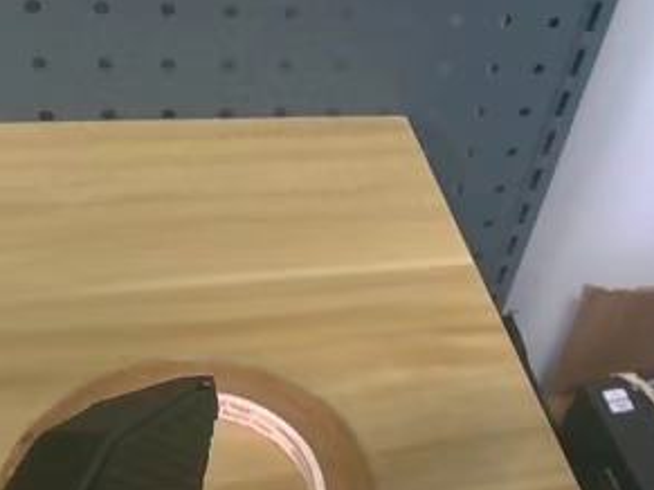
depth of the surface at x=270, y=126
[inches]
16 in
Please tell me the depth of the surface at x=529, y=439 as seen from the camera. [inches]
11 in
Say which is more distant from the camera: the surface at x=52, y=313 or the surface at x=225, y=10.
The surface at x=225, y=10
